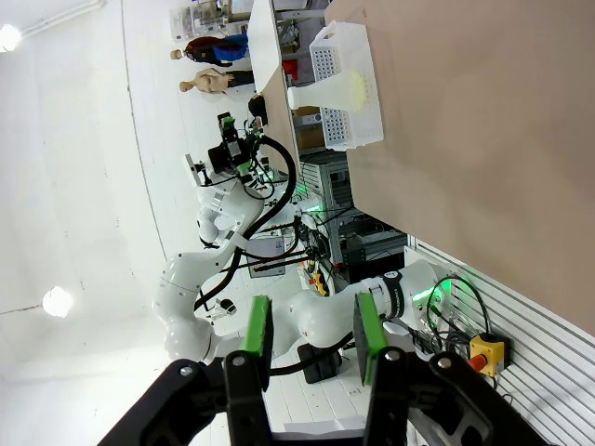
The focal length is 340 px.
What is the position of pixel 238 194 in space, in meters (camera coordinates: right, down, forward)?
(-0.155, -0.090, 0.839)

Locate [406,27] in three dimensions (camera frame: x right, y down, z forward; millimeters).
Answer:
(187, -356, 499)

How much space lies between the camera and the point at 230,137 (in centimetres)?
67.9

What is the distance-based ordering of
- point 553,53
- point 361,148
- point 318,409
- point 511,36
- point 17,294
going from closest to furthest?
point 553,53
point 511,36
point 361,148
point 318,409
point 17,294

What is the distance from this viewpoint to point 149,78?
384.9cm

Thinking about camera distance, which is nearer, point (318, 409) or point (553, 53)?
point (553, 53)

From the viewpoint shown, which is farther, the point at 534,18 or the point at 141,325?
the point at 141,325

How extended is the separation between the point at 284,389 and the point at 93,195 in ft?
11.359

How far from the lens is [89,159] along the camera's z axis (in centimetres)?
385.0

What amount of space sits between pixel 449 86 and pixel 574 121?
22.7cm

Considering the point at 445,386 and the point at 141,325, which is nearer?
the point at 445,386

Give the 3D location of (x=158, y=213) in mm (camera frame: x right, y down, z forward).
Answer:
(-1929, -232, 4338)

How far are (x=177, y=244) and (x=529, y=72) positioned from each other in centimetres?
469.3

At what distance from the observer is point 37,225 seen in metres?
3.773

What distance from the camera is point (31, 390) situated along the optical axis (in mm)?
2715

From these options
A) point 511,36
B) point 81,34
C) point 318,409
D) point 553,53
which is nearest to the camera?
point 553,53

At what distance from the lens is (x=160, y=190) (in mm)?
4273

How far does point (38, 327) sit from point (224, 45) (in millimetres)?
4981

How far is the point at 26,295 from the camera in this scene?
3886 millimetres

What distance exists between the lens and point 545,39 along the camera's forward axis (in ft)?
0.830

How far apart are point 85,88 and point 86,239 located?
2.076 m

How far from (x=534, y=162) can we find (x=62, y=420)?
12.838ft

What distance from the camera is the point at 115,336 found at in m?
3.915
